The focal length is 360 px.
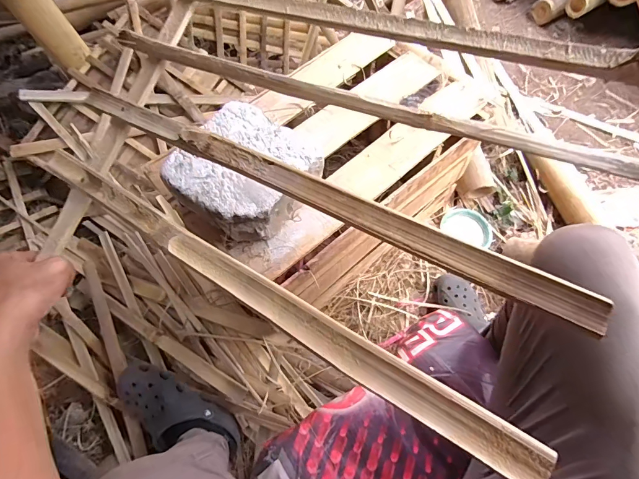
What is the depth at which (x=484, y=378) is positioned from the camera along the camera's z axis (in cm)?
58.3

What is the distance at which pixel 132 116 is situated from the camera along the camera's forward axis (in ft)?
1.242

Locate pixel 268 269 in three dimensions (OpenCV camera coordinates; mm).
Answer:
(-83, 49, 580)

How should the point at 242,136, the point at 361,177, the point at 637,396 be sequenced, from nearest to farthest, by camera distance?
the point at 637,396
the point at 242,136
the point at 361,177

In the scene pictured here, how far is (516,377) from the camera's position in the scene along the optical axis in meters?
0.444

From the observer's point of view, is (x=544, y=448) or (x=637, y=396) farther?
(x=637, y=396)

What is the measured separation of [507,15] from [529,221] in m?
0.832

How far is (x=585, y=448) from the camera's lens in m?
0.379

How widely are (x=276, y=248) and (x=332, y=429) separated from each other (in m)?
0.295

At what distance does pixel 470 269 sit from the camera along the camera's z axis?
23.5cm

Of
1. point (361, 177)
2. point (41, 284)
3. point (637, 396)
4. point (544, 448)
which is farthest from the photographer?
point (361, 177)

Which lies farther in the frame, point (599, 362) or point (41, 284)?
point (599, 362)

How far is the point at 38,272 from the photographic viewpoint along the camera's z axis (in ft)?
1.100

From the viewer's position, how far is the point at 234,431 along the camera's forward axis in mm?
738

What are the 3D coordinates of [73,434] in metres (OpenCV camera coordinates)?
(-0.537, 0.426, 0.776)

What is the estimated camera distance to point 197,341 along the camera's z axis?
2.661ft

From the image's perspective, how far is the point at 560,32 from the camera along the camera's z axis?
124.2 centimetres

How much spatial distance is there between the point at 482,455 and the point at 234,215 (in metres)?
0.426

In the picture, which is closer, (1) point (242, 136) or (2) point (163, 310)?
(1) point (242, 136)

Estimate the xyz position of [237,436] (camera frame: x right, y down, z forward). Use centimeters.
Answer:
(-17.0, 40.9, 73.8)

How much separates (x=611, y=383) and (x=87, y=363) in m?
0.970

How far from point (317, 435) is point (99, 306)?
24.36 inches

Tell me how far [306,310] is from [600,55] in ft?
0.950
